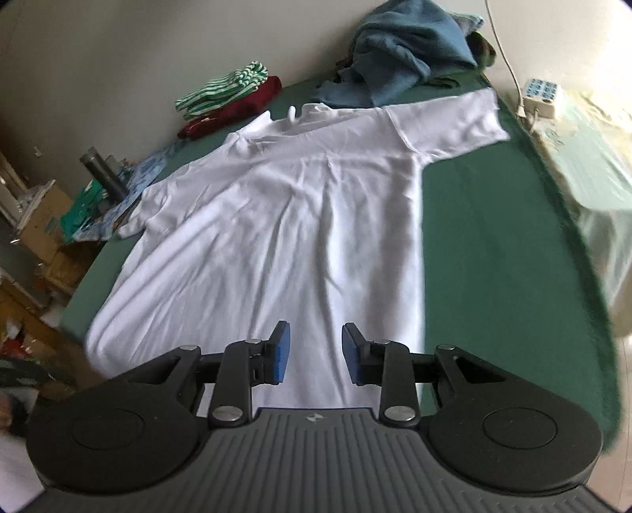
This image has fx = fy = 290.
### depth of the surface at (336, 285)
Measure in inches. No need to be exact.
9

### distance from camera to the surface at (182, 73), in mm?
751

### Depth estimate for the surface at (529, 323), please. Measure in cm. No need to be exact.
15

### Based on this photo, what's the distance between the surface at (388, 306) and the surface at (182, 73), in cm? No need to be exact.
97

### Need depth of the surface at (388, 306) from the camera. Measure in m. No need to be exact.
0.20

